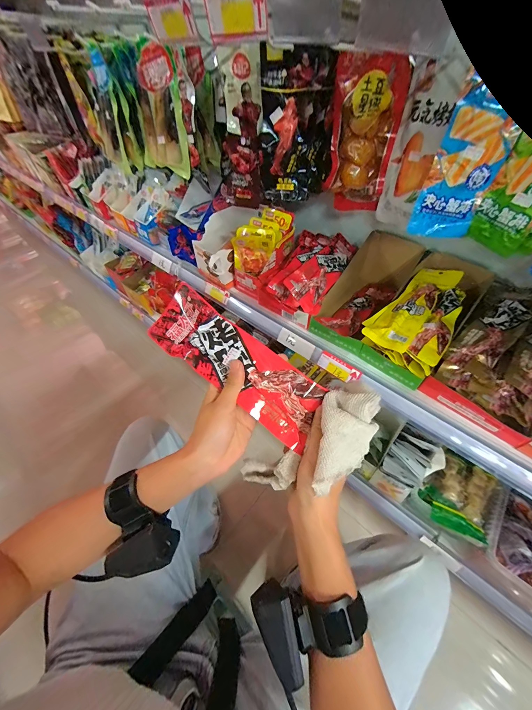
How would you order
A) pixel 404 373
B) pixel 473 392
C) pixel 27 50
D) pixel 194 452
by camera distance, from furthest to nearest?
pixel 27 50, pixel 404 373, pixel 473 392, pixel 194 452

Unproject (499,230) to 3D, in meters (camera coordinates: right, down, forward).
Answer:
(0.318, -0.170, 0.365)

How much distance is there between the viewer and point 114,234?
92.2 centimetres

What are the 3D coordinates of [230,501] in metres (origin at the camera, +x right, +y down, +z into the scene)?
(-0.115, 0.475, 0.870)

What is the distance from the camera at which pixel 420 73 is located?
0.390m

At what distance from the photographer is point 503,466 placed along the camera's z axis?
1.443ft

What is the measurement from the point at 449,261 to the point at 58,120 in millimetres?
1282

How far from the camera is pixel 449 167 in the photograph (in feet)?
1.171

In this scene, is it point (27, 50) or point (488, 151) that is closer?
point (488, 151)

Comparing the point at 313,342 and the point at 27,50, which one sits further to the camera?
the point at 27,50

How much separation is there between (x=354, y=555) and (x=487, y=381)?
13.82 inches

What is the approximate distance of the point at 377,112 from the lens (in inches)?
16.40

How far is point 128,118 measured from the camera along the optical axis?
1.912 ft

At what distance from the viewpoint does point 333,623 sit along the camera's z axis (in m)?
0.225

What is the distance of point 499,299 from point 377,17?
19.08 inches

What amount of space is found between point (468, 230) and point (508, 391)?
253 millimetres

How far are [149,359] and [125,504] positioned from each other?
109.5cm

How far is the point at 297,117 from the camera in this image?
418 millimetres

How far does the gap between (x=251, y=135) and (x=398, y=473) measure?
732 millimetres

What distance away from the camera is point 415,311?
48.3 centimetres

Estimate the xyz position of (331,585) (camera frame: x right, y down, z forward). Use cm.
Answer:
(5.8, 20.2, 23.6)

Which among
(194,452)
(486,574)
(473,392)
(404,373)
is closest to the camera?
(194,452)

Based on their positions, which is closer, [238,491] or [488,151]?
[488,151]
